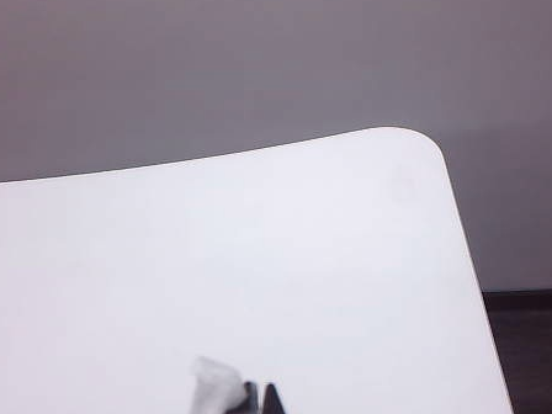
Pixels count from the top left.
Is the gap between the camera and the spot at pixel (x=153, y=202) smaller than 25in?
Yes.
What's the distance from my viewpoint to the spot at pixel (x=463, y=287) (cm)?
Estimated at 34cm.
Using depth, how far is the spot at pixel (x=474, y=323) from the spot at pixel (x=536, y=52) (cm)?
Straight line: 53cm.
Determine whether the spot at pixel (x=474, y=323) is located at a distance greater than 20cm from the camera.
Yes.
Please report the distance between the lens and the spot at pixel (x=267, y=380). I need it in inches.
The depth is 13in.
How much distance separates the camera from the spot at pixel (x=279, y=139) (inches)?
That's 34in.
